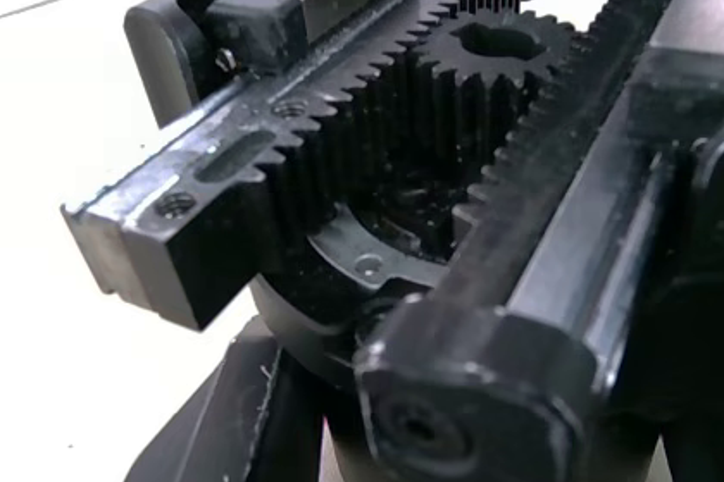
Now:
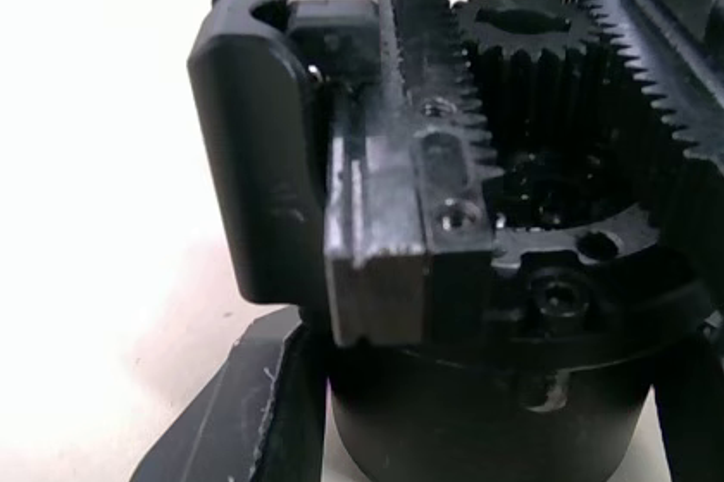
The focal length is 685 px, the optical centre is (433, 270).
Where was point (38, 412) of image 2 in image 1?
[149, 332]
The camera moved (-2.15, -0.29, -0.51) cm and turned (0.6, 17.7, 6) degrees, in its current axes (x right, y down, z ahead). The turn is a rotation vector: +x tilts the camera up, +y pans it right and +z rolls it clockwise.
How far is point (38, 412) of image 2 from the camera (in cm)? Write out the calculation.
In image 1: (149, 332)
Lens distortion: small
Corrected for the turn = (149, 332) rotated by (-0.6, -17.7, -6) degrees = (-135, 401)
Disparity in x = -135 − 38 = -173 px
Pixels from centre = -135 − 433 = -568 px
Depth = (focal length × move right − pixels from centre × move ahead) / disparity = (685 × (-2.15) − (-568) × (-0.51)) / (-173) = (-1472.75 − 289.68) / (-173) = -1762.43 / (-173) = 10.2 cm
